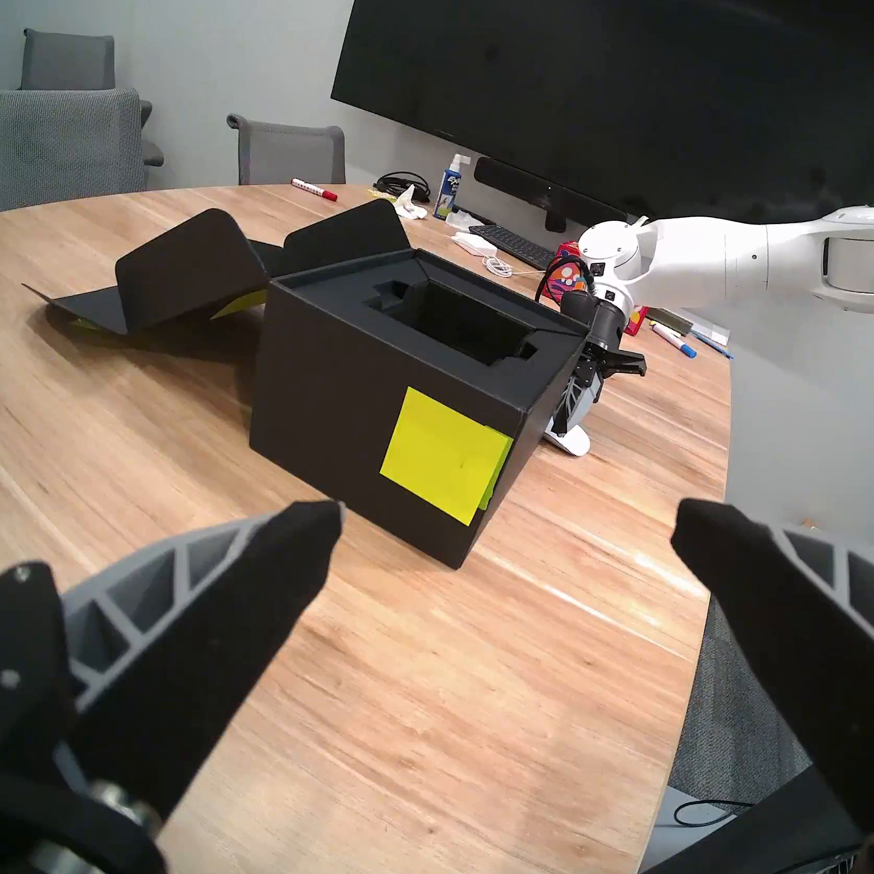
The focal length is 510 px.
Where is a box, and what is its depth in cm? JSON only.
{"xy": [409, 381], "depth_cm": 33.9}
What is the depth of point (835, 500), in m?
1.53
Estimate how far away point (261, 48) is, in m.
1.69
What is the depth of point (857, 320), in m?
1.34
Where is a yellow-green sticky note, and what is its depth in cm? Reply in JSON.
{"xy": [446, 457], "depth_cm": 34.8}
